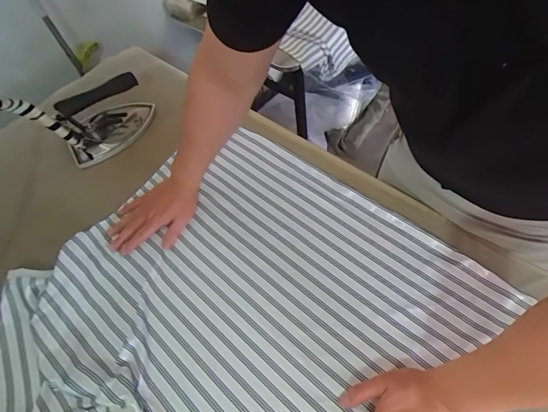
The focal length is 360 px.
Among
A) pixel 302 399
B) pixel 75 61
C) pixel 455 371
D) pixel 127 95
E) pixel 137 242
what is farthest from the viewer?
pixel 75 61

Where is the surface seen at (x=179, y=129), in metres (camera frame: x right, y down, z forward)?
(-0.240, -0.193, 0.920)

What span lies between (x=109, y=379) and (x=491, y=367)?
47.6 centimetres

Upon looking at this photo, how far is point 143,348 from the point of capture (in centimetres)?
53.8

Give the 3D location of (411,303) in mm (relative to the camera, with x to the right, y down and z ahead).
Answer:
(205, 146, 544)

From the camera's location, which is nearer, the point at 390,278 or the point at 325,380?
the point at 325,380

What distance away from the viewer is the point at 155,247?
2.110 feet

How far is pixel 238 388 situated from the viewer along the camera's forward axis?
525mm

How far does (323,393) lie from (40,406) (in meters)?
0.392

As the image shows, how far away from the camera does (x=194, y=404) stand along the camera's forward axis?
51.2 cm

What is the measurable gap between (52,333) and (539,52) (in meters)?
0.666

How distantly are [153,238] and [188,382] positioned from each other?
0.249m

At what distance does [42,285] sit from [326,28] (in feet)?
3.058

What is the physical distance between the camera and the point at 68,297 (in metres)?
0.593

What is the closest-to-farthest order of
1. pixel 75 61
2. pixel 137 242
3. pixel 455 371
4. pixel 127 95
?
pixel 455 371
pixel 137 242
pixel 127 95
pixel 75 61

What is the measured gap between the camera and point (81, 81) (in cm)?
87.3

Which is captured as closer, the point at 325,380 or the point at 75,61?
the point at 325,380

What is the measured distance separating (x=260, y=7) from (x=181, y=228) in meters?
0.402

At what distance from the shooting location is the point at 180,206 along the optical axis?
0.653 meters

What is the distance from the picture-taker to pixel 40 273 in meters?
0.612

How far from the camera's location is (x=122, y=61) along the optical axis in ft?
3.136

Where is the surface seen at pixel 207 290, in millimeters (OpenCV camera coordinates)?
(-114, 146, 626)
